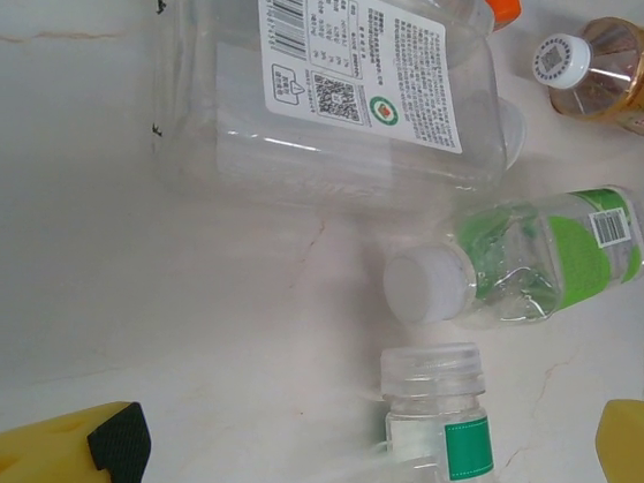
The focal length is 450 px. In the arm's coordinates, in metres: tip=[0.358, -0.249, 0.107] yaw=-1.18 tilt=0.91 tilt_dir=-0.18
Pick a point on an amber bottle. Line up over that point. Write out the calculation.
Amber bottle: at (639, 72)
Spot straight below the gripper: (233, 408)
Gap right in the image ≈ 0.220 m
Gap up in the image ≈ 0.192 m
Image right, in the arm's axes = (cos(yaw), sin(yaw)) = (cos(-1.18), sin(-1.18)) = (0.381, -0.925)
Image up, in the arm's axes = (-sin(yaw), cos(yaw)) = (0.925, 0.381)
Move = gap right * image right + gap up * image up = 0.220 * (0.381, -0.925) + 0.192 * (0.925, 0.381) = (0.261, -0.130) m
Goal = tip + move = (0.358, -0.249) + (0.261, -0.130) = (0.619, -0.379) m
Distance to move = sqrt(0.261^2 + (-0.130)^2) = 0.292 m
Already lined up (within 0.02 m)? 0.292 >= 0.02, so no
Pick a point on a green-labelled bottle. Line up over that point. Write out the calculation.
Green-labelled bottle: at (536, 256)
Spot straight below the gripper: (233, 408)
Gap right in the image ≈ 0.110 m
Gap up in the image ≈ 0.061 m
Image right, in the arm's axes = (cos(yaw), sin(yaw)) = (cos(-1.18), sin(-1.18)) = (0.381, -0.925)
Image up, in the arm's axes = (-sin(yaw), cos(yaw)) = (0.925, 0.381)
Move = gap right * image right + gap up * image up = 0.110 * (0.381, -0.925) + 0.061 * (0.925, 0.381) = (0.098, -0.079) m
Goal = tip + move = (0.358, -0.249) + (0.098, -0.079) = (0.456, -0.328) m
Distance to move = sqrt(0.098^2 + (-0.079)^2) = 0.126 m
Already lined up (within 0.02 m)? 0.126 >= 0.02, so no
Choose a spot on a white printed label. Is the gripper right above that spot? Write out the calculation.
White printed label: at (340, 95)
Spot straight below the gripper: (233, 408)
Gap right in the image ≈ 0.013 m
Gap up in the image ≈ 0.104 m
Image right, in the arm's axes = (cos(yaw), sin(yaw)) = (cos(-1.18), sin(-1.18)) = (0.381, -0.925)
Image up, in the arm's axes = (-sin(yaw), cos(yaw)) = (0.925, 0.381)
Move = gap right * image right + gap up * image up = 0.013 * (0.381, -0.925) + 0.104 * (0.925, 0.381) = (0.101, 0.028) m
Goal = tip + move = (0.358, -0.249) + (0.101, 0.028) = (0.459, -0.221) m
Distance to move = sqrt(0.101^2 + 0.028^2) = 0.105 m
Lined up (within 0.02 m)? 0.105 >= 0.02, so no
